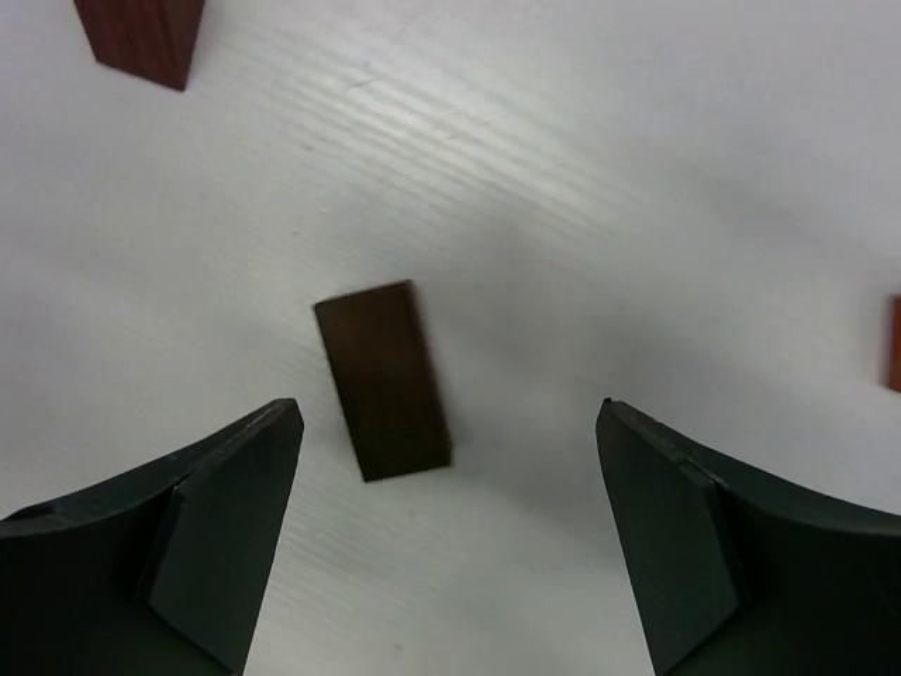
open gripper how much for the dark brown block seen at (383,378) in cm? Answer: 3.3 cm
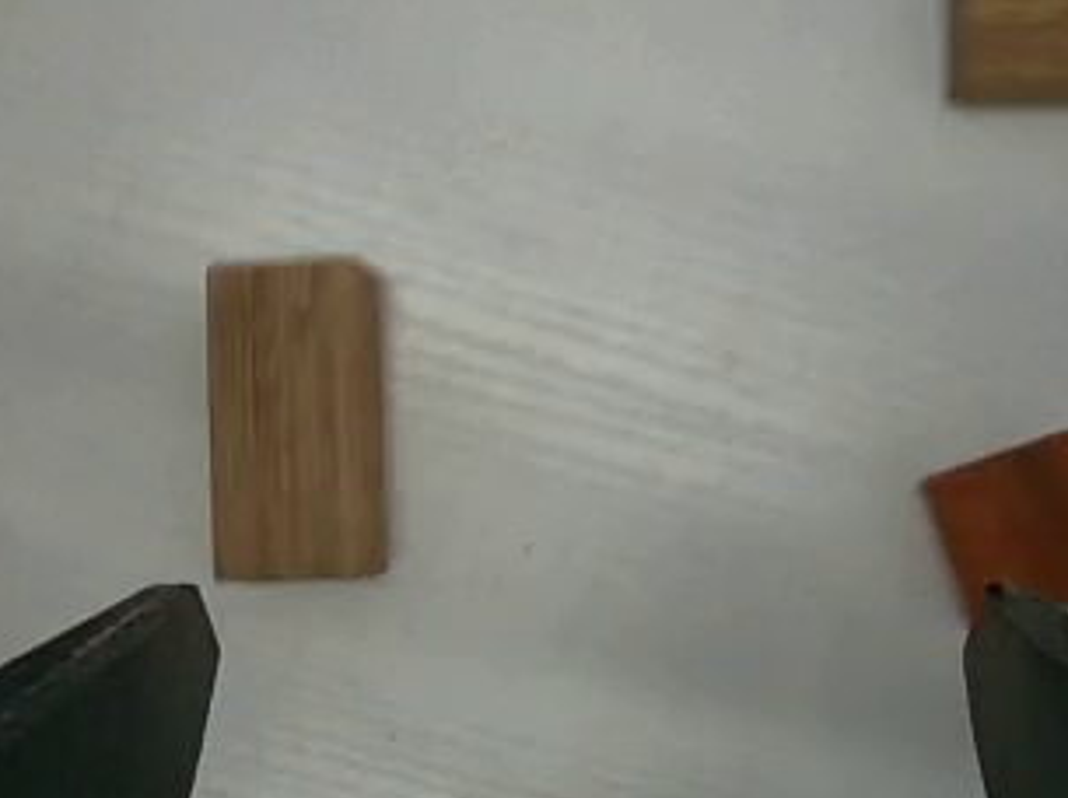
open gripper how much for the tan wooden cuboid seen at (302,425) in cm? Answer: 3.2 cm
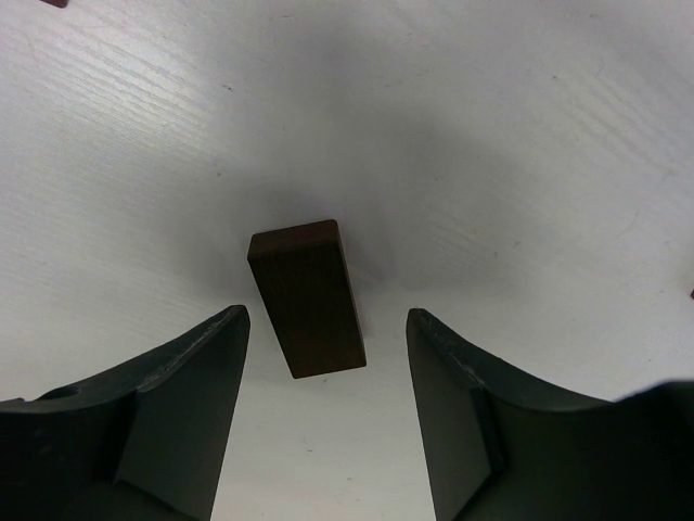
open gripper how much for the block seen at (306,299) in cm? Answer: 3.0 cm
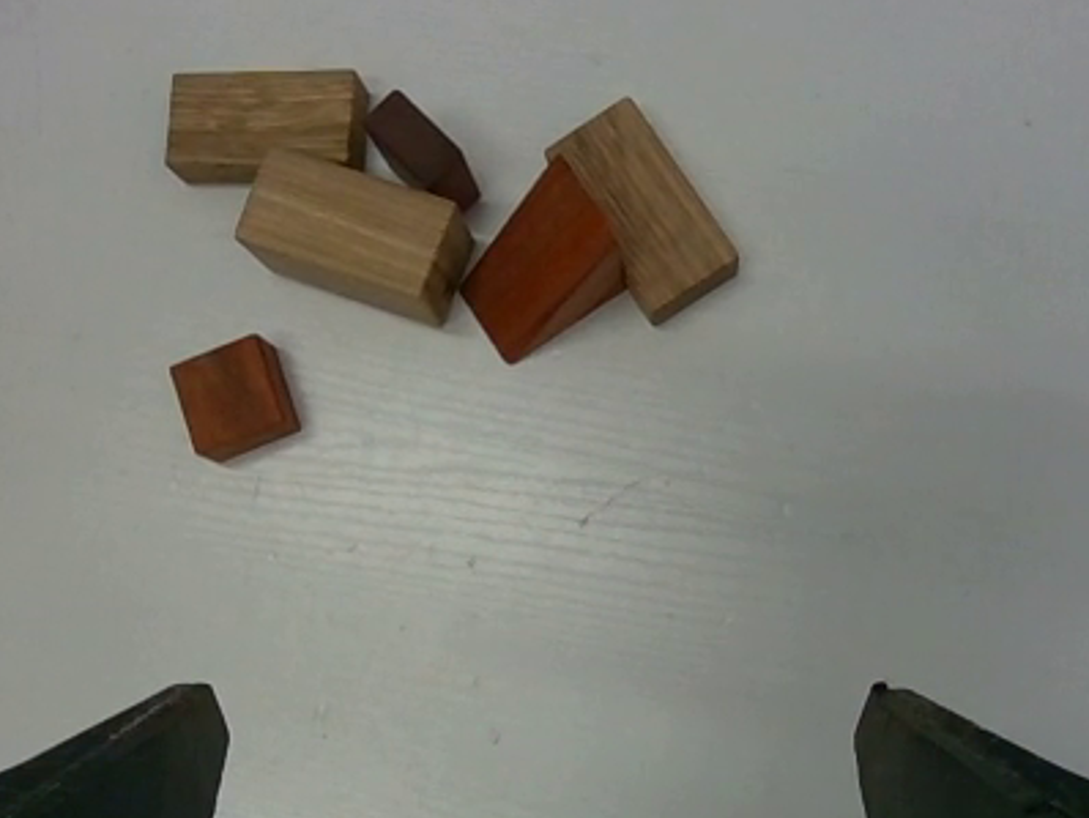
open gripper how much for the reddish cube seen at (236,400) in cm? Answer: 3.3 cm
